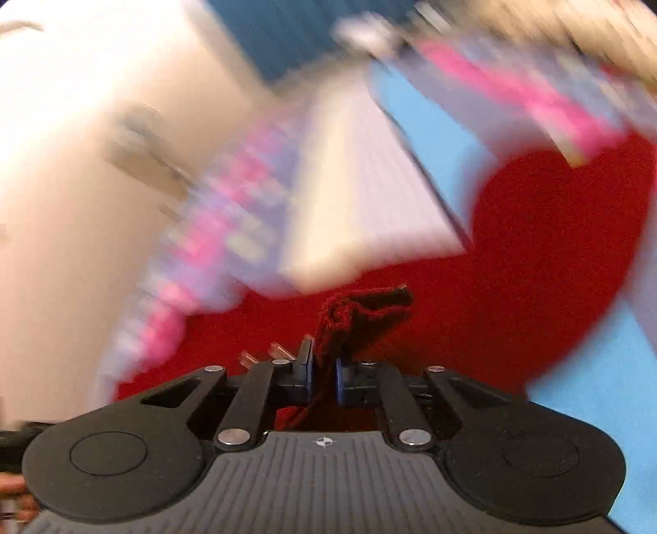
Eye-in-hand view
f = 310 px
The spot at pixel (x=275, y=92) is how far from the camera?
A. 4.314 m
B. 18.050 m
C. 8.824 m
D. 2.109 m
D. 2.109 m
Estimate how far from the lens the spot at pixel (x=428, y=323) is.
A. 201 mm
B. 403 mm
A. 201 mm
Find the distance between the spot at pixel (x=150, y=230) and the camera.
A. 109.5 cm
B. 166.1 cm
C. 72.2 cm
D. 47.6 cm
B. 166.1 cm
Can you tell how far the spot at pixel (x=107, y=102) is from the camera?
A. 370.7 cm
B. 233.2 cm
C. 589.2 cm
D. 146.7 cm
D. 146.7 cm
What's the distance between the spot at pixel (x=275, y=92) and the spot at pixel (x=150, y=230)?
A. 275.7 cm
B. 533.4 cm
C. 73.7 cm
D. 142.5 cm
D. 142.5 cm
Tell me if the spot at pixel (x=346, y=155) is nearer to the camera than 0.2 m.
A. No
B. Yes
A. No
